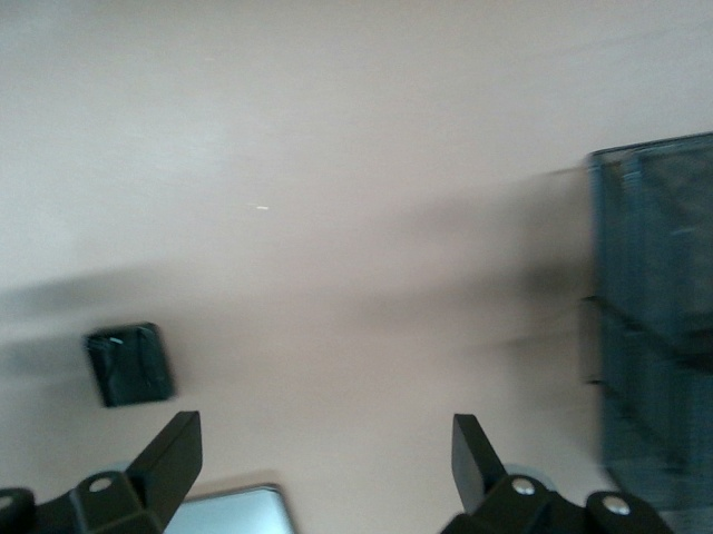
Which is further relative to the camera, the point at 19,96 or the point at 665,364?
the point at 19,96

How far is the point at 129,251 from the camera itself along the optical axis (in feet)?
1.367

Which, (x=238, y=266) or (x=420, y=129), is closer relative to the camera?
(x=420, y=129)

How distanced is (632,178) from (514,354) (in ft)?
0.630

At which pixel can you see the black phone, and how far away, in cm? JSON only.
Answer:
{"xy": [130, 363], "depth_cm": 43.4}

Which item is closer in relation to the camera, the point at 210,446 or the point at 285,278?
the point at 285,278

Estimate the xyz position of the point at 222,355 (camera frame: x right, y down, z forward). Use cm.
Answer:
(-13.9, 8.8, 43.8)

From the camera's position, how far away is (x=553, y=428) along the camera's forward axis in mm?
442

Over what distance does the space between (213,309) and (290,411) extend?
0.132 metres

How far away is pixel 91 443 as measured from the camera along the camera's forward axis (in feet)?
1.537

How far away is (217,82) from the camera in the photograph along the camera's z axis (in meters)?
0.378

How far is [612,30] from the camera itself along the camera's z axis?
0.356 meters

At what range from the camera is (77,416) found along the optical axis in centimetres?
46.2

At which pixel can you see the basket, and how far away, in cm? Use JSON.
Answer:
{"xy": [657, 334], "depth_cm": 31.7}

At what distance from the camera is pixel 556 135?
1.237 ft

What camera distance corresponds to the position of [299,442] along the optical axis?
457mm

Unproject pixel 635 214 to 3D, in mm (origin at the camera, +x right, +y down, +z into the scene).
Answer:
(210, -42, 324)

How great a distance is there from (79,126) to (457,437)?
1.395ft

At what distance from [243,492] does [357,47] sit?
465mm
